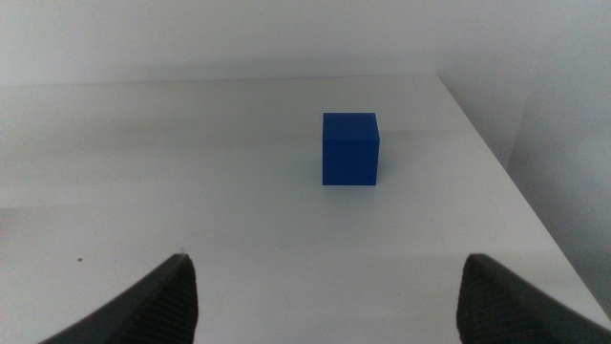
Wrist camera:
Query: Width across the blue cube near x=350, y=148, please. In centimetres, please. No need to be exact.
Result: 5 cm
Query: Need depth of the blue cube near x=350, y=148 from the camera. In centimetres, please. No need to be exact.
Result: 37 cm
